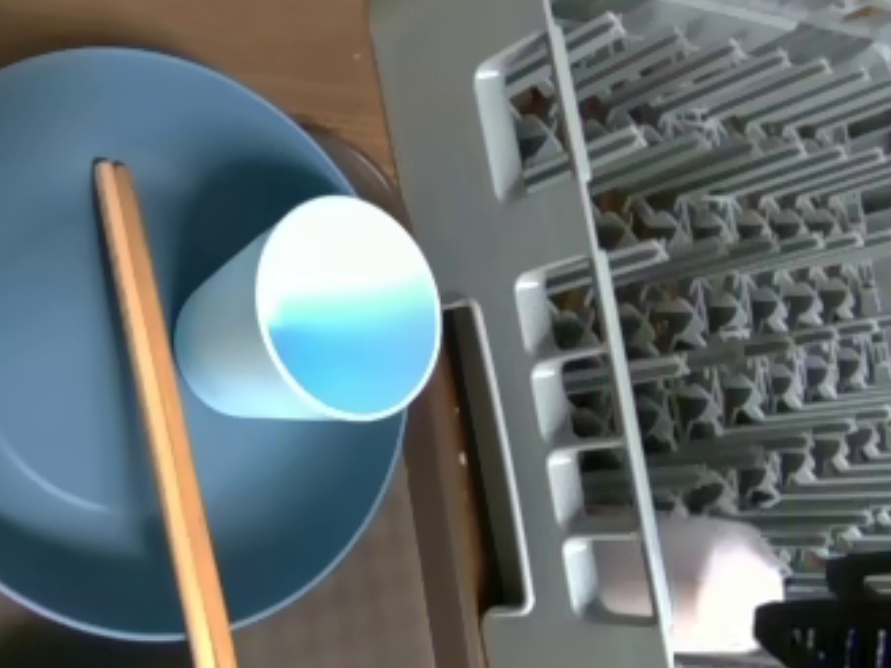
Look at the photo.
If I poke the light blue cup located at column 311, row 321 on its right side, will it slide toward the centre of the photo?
No.
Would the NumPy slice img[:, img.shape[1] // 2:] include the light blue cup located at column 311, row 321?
No.
